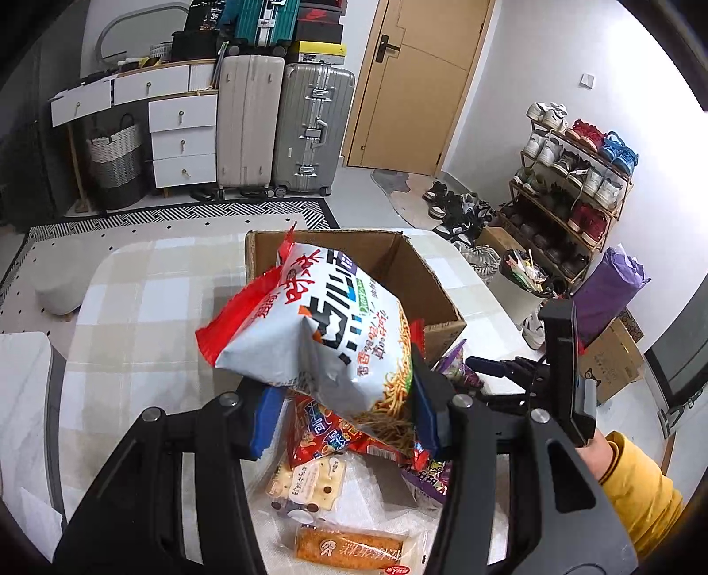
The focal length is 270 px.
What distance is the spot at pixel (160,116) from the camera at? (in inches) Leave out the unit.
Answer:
41.7
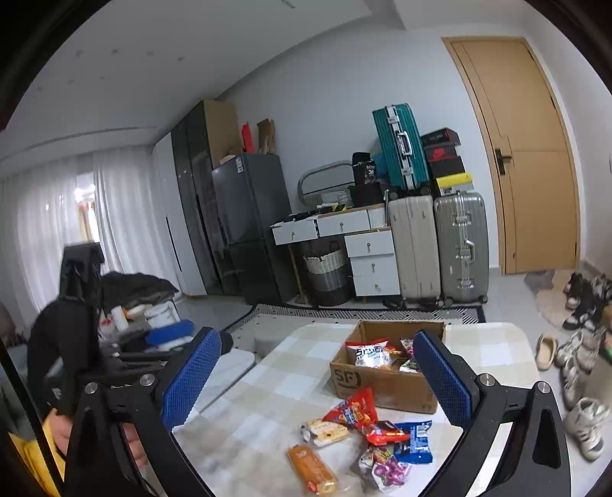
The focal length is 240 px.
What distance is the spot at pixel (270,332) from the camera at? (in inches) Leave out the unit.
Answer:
79.6
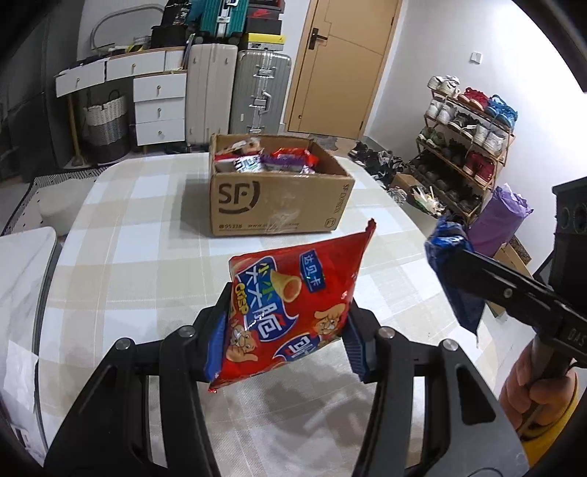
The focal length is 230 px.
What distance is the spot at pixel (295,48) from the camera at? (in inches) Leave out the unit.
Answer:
66.1
